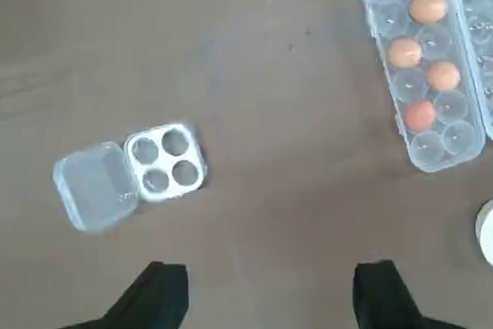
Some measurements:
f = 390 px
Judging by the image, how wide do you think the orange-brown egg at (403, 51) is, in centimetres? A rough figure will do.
4 cm
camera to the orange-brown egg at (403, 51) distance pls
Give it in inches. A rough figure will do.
20 in
